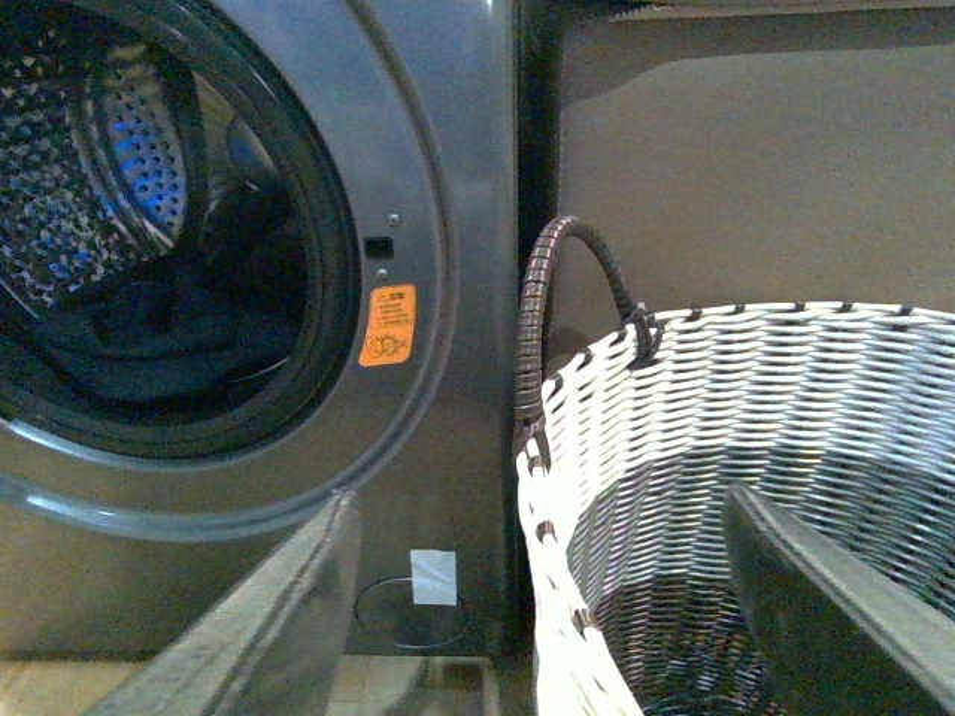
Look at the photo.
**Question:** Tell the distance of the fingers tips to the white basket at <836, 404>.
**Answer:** 43.2 cm

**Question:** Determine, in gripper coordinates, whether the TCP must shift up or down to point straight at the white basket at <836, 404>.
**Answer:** down

